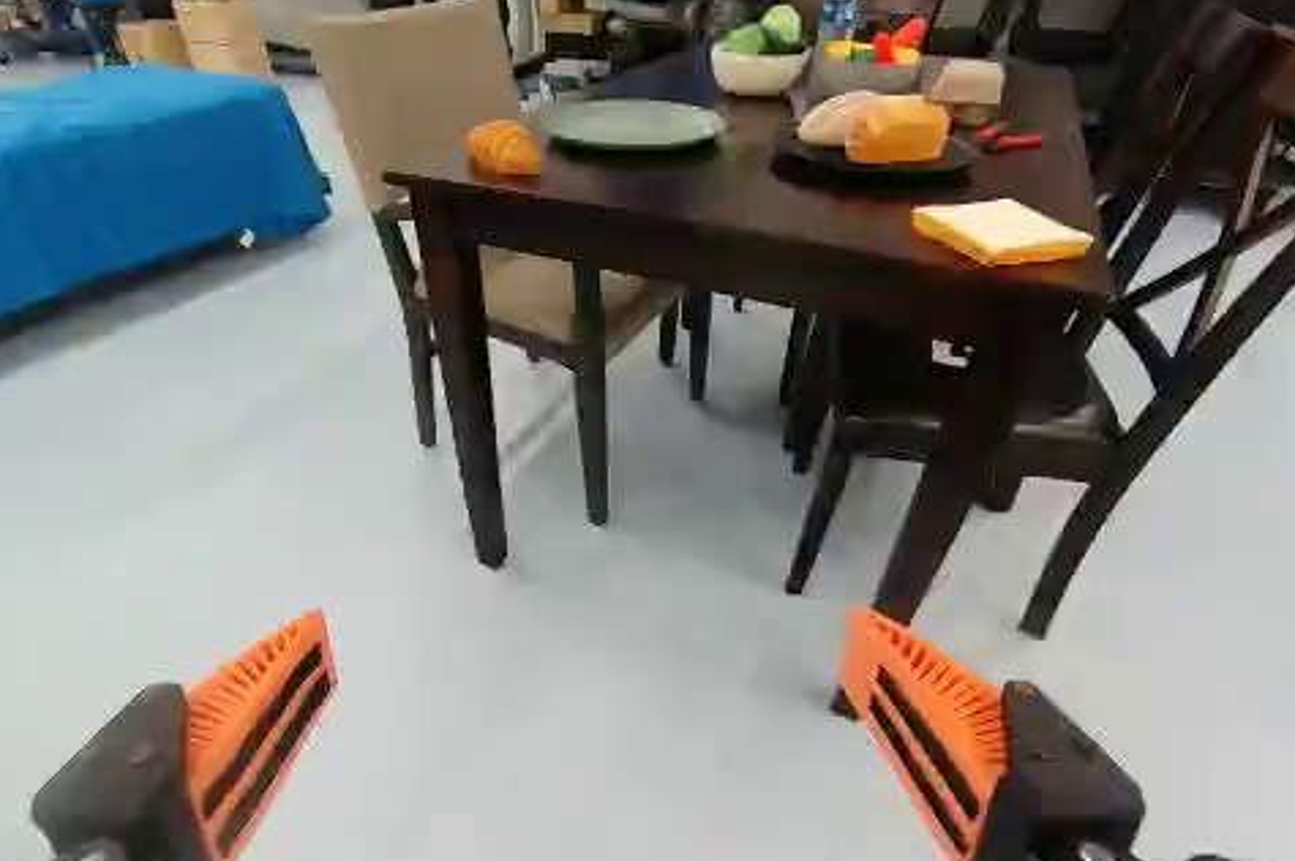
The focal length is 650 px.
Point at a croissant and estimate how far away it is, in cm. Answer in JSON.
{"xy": [500, 151], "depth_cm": 76.8}
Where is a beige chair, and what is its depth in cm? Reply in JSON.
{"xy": [421, 99], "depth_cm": 115.1}
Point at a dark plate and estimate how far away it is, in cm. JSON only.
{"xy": [805, 162], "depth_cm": 81.8}
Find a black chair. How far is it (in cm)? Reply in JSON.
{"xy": [1184, 401], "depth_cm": 81.7}
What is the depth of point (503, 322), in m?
1.145
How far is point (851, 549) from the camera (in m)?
1.263
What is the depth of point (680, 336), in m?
1.859
